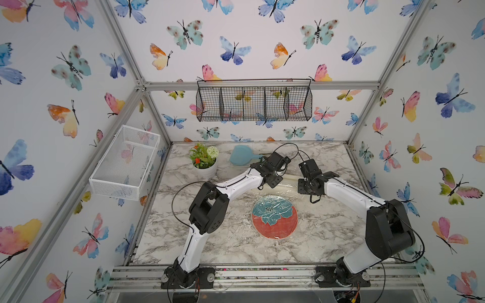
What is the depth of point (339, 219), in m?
0.916
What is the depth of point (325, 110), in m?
1.098
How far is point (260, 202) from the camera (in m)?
0.937
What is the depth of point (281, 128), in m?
1.199
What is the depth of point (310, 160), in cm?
73.7
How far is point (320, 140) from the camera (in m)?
1.274
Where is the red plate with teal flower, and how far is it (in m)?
(274, 218), 0.903 m
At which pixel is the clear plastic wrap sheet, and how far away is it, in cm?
(273, 217), 90.3 cm
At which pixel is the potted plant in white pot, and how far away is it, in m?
(203, 158), 0.941 m
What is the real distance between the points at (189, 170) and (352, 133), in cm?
102.9
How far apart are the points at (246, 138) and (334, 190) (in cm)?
75.5
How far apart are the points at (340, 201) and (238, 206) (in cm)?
50.7
